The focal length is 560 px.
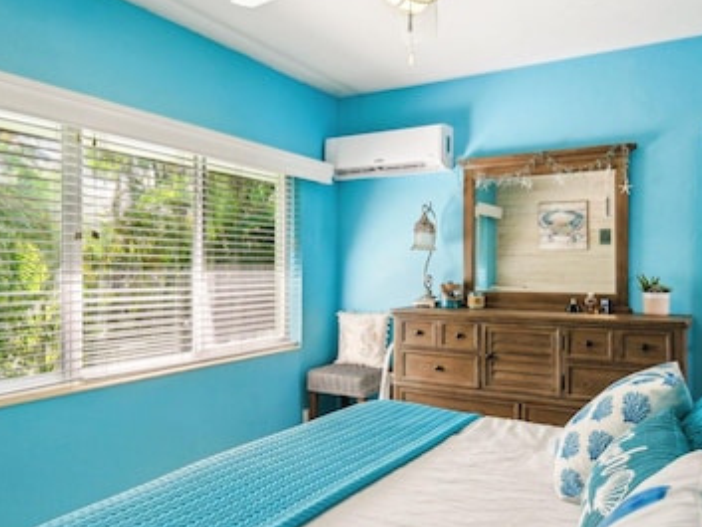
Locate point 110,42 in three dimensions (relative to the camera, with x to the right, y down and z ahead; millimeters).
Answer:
(-1129, -1034, 2761)

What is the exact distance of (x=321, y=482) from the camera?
5.12ft

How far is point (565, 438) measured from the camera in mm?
1548

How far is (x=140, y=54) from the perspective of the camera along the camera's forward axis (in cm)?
290

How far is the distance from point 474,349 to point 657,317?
3.21ft

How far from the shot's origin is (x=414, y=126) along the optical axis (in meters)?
4.00

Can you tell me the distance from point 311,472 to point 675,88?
2942 mm

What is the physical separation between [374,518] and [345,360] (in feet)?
8.80

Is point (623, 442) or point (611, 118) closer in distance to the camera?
point (623, 442)

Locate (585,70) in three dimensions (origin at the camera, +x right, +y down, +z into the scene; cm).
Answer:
(142, -116, 340)

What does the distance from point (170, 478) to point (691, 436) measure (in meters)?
1.37

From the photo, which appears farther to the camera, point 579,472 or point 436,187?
point 436,187

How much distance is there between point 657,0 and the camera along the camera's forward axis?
2713 millimetres

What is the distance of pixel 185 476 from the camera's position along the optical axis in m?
1.60

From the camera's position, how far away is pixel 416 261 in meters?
3.96

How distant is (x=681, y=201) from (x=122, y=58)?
3046 mm

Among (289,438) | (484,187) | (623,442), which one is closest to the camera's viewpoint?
(623,442)

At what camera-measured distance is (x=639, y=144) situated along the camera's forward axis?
3.25m

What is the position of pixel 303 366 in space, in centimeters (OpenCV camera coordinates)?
(-33, 73, 393)

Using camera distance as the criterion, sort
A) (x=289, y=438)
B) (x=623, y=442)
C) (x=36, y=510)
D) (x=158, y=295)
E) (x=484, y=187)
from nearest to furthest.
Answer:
(x=623, y=442) < (x=289, y=438) < (x=36, y=510) < (x=158, y=295) < (x=484, y=187)

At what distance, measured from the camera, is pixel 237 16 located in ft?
9.90

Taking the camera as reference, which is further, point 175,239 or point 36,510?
point 175,239

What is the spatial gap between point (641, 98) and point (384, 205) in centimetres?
176
